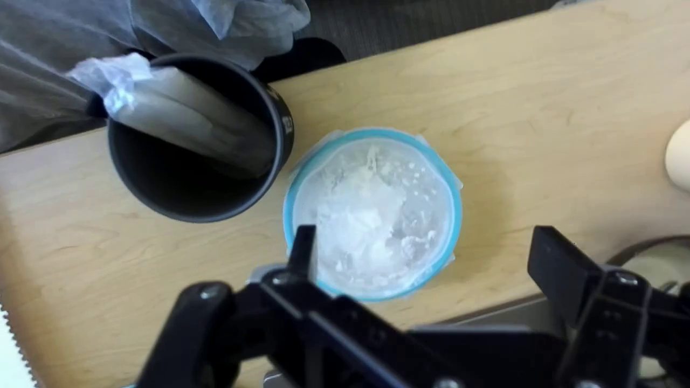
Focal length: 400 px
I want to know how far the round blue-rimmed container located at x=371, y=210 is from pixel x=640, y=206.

About 13.1 inches.

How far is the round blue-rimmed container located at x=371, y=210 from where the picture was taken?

About 14.2 inches.

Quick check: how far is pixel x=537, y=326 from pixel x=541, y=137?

About 8.7 inches.

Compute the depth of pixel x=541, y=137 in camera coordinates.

About 17.3 inches.

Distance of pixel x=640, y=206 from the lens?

About 18.1 inches.

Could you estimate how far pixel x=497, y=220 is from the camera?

About 17.8 inches.

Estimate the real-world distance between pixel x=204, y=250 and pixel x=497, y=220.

About 12.9 inches.

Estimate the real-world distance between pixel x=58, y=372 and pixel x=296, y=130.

About 14.8 inches.

